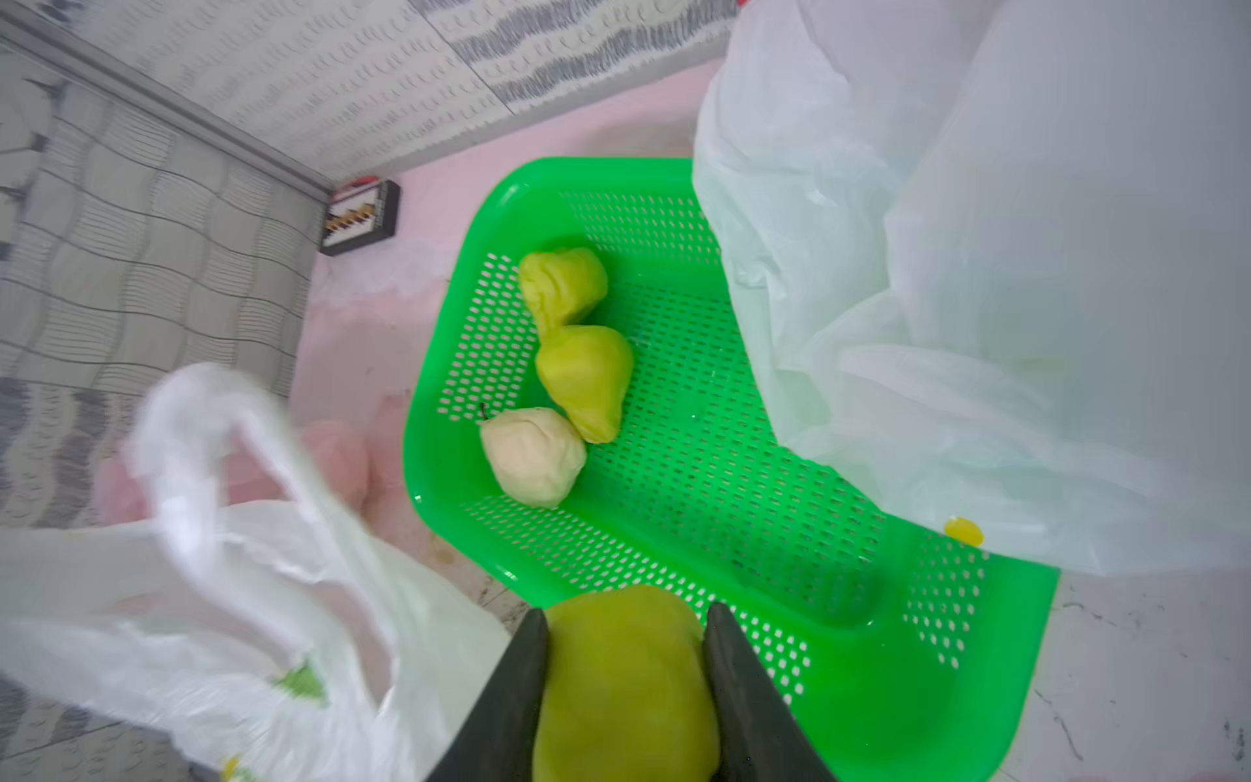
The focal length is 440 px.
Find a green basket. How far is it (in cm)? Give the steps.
Position in the image: (892, 625)
Endpoints: (450, 289), (1043, 630)
Apparent span = √((1043 − 450)² + (630 − 289)²) = 684 px
Actual span ≈ 37.5 cm
Distance = focal length × actual span ÷ apparent span = 440 × 37.5 ÷ 684 = 24.1 cm
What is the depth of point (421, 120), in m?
0.544
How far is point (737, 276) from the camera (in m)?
0.248
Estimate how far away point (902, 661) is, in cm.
21.8
